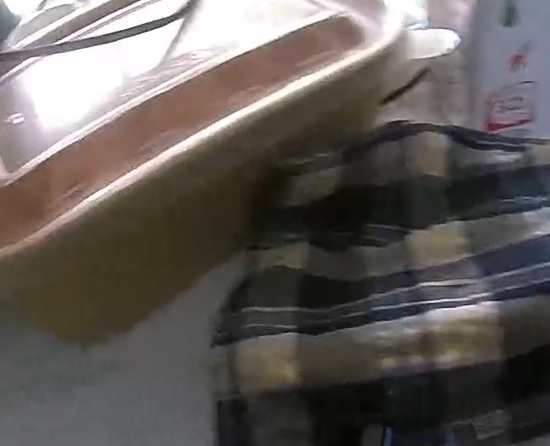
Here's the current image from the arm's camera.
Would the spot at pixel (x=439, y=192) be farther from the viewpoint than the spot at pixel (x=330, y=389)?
Yes

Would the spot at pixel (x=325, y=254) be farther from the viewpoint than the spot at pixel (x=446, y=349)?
Yes

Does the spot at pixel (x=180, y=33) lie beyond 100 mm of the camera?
Yes

